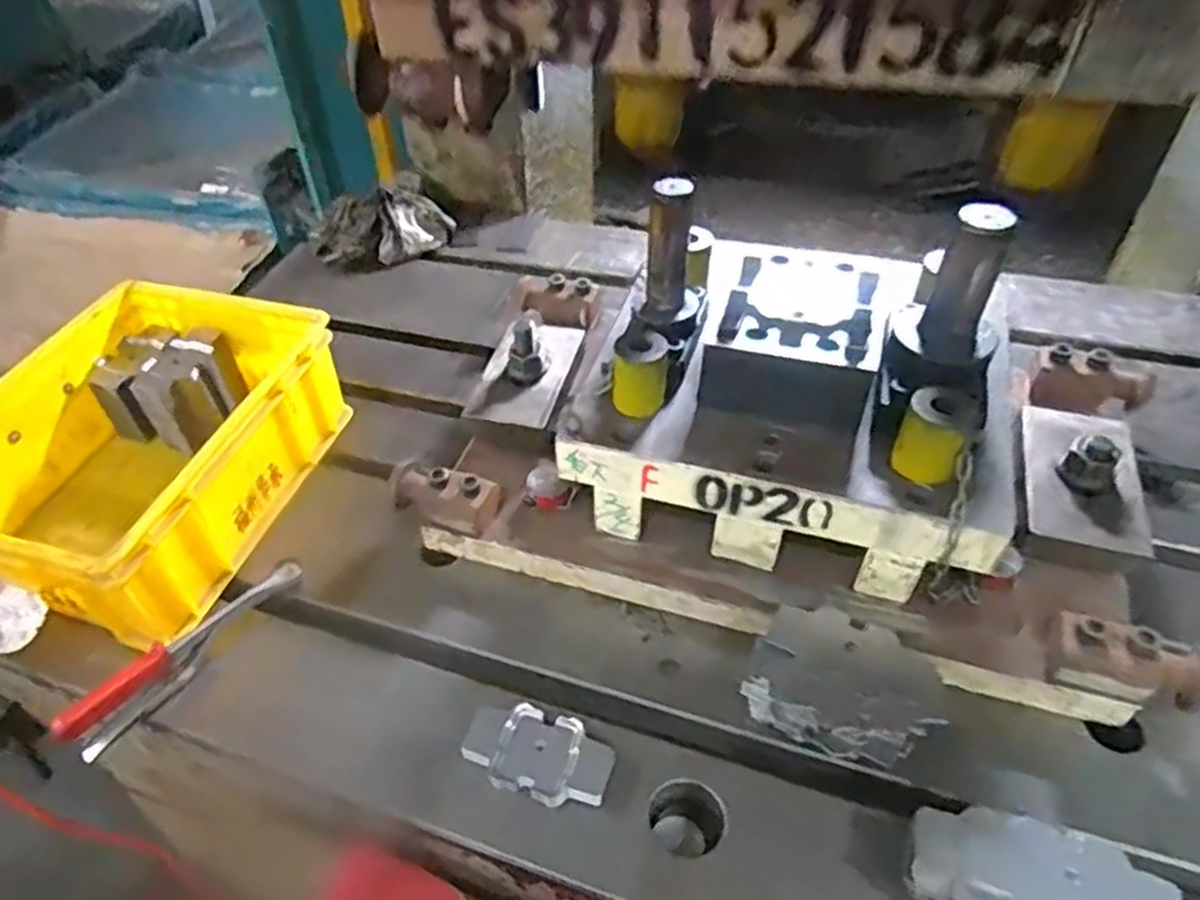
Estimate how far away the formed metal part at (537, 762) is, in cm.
56.0
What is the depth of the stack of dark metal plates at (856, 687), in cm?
54.5
